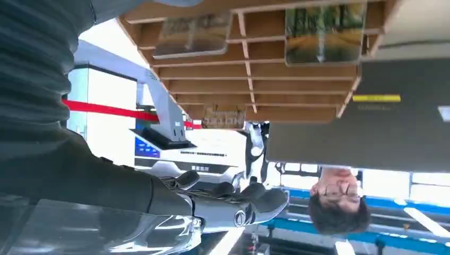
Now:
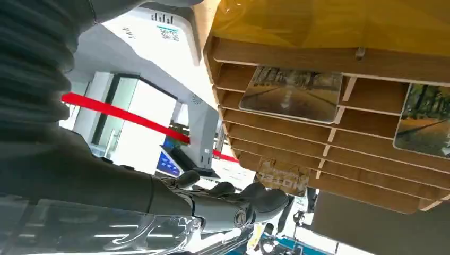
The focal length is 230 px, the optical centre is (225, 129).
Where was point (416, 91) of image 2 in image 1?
[291, 15]
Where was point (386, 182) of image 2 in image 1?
[306, 100]
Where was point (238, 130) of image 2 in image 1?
[177, 86]
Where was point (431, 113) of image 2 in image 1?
[304, 30]
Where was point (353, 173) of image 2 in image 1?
[280, 100]
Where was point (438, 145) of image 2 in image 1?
[314, 55]
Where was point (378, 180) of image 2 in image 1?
[300, 100]
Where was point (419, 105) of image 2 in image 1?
[296, 26]
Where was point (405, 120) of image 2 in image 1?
[289, 40]
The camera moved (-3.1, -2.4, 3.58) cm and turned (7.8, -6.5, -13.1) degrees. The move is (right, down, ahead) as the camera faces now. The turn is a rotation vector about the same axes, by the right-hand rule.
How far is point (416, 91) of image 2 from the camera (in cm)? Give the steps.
In image 1: (291, 15)
Lens distortion: small
Without the rotation = (291, 15) rotated by (-7.8, 6.5, 13.1) degrees = (337, 68)
Disparity in x = 337 - 416 = -79 px
Pixels from centre = 337 - 225 = 112 px
Depth = (focal length × move right - pixels from centre × move ahead) / disparity = (230 × (-3.1) - 112 × 3.58) / (-79) = (-713 - 400.96) / (-79) = -1113.96 / (-79) = 14.1 cm
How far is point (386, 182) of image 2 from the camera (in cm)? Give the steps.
In image 1: (306, 100)
Lens distortion: small
Without the rotation = (306, 100) rotated by (-7.8, 6.5, 13.1) degrees = (337, 154)
Disparity in x = 337 - 386 = -49 px
Pixels from centre = 337 - 225 = 112 px
Depth = (focal length × move right - pixels from centre × move ahead) / disparity = (230 × (-3.1) - 112 × 3.58) / (-49) = (-713 - 400.96) / (-49) = -1113.96 / (-49) = 22.7 cm
